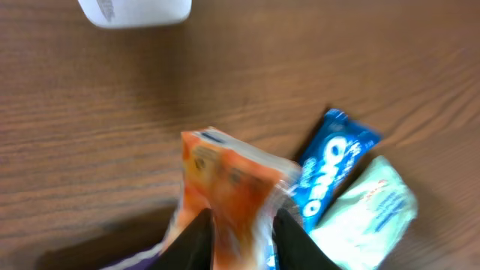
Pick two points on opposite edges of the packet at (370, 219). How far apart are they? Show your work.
Actual size ≈ 7.5 cm
Opposite edges: (341, 195), (397, 241)
Apparent size = √((397 - 341)² + (241 - 195)²) = 72 px
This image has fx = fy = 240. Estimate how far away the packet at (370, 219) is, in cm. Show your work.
Distance = focal length × actual size / apparent size = 240 × 7.5 / 72 = 25.0 cm
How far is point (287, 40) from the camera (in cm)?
27.6
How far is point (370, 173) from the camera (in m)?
0.28
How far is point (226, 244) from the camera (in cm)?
9.5
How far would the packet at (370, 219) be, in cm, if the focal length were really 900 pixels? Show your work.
Distance = focal length × actual size / apparent size = 900 × 7.5 / 72 = 93.8 cm
